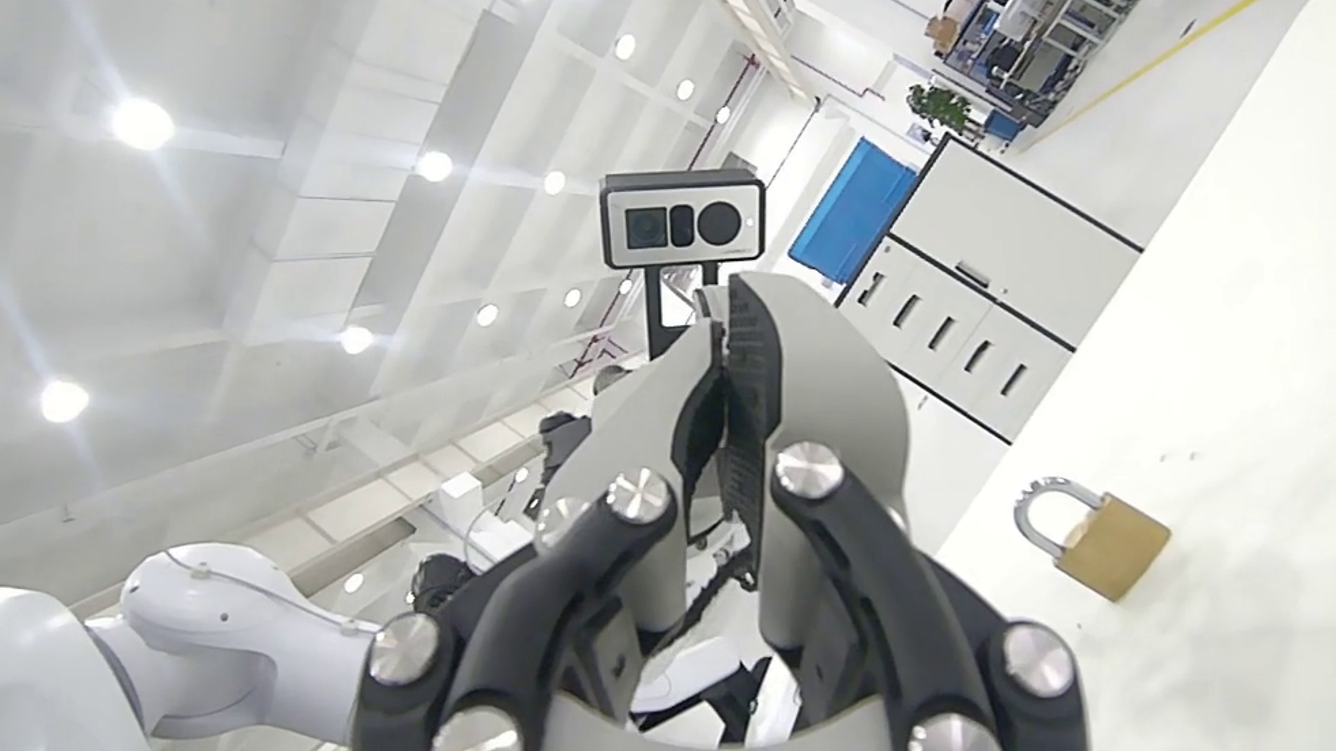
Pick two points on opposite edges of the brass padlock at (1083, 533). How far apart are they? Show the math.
Physical span: about 4.2 cm
Endpoints: (1061, 569), (1108, 496)
Span in pixels = sqrt((1108 - 1061)^2 + (569 - 496)^2) = 87 px
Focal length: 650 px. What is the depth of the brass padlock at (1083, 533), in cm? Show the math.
Distance from the camera = focal length * physical span / span in pixels = 650 * 4.2 / 87 = 31.4 cm
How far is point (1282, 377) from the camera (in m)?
0.290
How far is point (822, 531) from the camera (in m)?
0.088
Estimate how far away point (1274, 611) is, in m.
0.225
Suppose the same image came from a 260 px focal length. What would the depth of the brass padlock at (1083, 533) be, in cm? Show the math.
Distance from the camera = focal length * physical span / span in pixels = 260 * 4.2 / 87 = 12.6 cm
